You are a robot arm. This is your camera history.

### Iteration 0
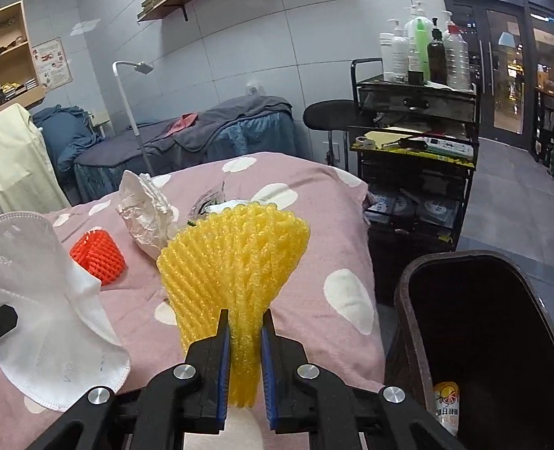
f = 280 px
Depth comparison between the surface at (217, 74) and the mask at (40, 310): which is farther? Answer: surface at (217, 74)
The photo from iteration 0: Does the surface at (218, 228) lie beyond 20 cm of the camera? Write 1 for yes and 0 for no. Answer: 0
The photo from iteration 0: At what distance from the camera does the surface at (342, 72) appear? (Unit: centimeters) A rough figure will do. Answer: 111

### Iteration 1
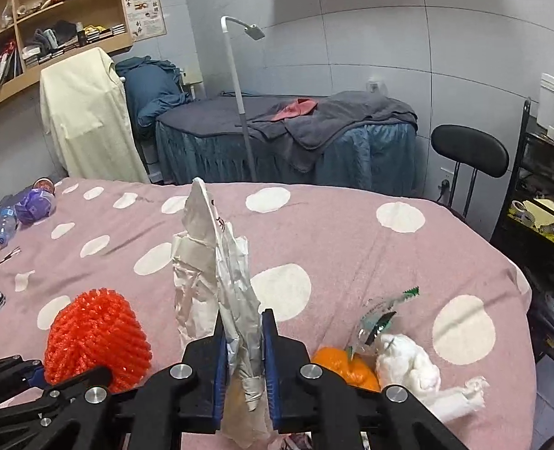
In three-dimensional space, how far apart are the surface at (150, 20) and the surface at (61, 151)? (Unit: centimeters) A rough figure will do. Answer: 187
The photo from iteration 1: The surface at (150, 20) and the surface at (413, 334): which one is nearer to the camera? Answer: surface at (413, 334)
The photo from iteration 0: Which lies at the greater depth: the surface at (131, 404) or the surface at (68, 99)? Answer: surface at (68, 99)
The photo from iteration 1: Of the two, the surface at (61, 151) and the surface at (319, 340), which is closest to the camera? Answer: surface at (319, 340)
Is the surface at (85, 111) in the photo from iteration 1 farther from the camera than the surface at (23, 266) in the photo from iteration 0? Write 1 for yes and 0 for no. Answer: 1
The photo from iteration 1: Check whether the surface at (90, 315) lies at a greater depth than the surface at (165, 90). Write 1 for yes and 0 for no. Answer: 0
